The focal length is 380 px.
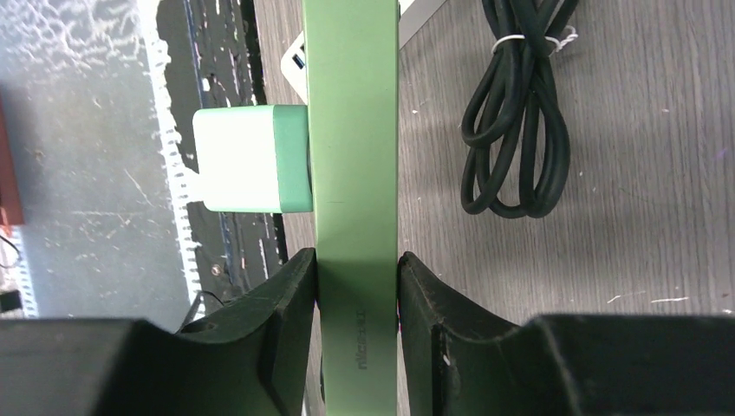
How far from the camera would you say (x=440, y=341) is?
0.217 feet

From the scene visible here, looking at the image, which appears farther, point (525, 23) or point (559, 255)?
point (559, 255)

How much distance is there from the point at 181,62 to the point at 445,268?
0.303m

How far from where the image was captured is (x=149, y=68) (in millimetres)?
370

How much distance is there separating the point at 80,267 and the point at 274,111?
0.487 m

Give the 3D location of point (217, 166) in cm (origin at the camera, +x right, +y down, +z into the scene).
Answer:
(-5.3, -1.7, 13.7)

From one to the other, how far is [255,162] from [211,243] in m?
0.254

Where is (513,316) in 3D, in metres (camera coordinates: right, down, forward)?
(0.101, 0.070, 0.250)

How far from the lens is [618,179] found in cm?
21.3

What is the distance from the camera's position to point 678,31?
19.4 centimetres

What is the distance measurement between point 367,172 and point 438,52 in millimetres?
168

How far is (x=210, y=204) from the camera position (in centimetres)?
14.3

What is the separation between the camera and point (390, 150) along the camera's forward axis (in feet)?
0.381

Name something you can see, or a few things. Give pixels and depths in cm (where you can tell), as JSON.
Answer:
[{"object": "green power strip", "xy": [354, 156], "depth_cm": 11.7}, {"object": "coiled black cable", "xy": [516, 130]}]

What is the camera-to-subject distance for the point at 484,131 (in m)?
0.187

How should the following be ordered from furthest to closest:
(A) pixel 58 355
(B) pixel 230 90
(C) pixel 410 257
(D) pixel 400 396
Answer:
(B) pixel 230 90 → (D) pixel 400 396 → (C) pixel 410 257 → (A) pixel 58 355

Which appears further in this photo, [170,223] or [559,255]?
[170,223]

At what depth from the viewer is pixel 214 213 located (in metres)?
0.355
